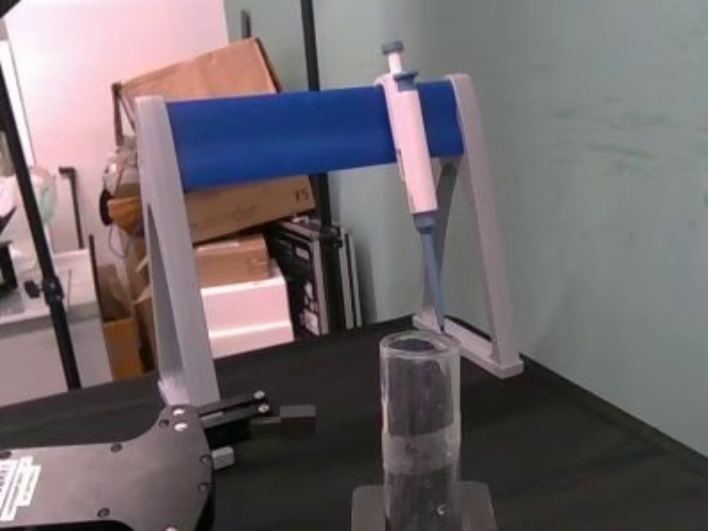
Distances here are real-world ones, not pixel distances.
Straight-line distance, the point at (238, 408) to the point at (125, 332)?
1882 millimeters
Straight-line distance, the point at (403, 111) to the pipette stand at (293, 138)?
95 millimeters
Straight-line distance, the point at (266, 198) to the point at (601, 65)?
1100 millimeters
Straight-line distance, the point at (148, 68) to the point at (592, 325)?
2045 millimeters
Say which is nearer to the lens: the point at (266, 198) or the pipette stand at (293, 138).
The pipette stand at (293, 138)
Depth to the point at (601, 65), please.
896 millimeters
